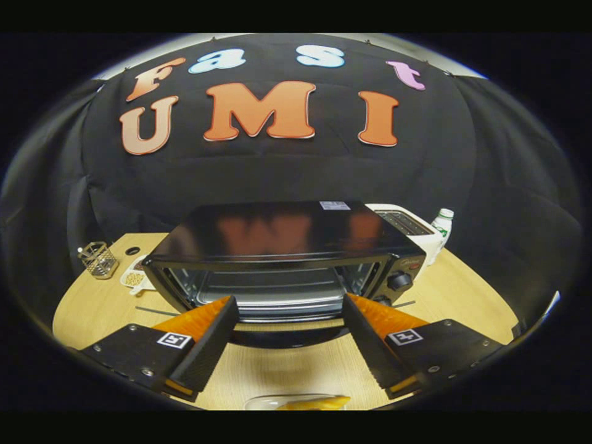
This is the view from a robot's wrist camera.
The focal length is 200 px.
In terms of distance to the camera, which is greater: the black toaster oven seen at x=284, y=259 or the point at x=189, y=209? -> The point at x=189, y=209
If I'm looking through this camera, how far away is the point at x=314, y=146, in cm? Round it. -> 69 cm
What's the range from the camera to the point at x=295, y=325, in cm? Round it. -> 31 cm
